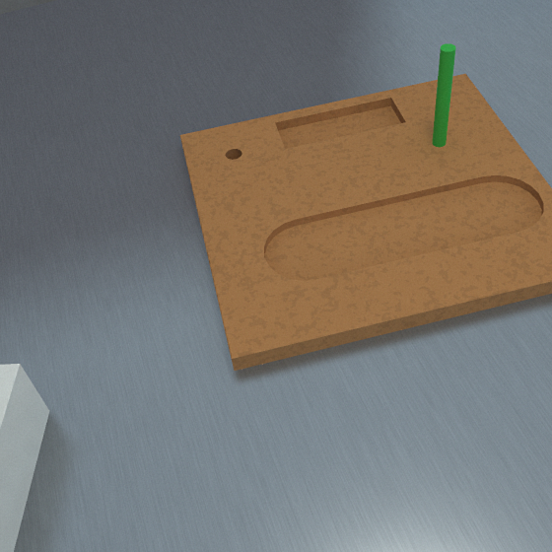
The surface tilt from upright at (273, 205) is 90°.
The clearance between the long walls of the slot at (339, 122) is 3 cm.
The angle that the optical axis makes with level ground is 48°.
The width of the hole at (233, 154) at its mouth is 1 cm.
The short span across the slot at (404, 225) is 4 cm.
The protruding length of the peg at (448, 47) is 6 cm.
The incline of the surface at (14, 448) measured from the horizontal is 90°.
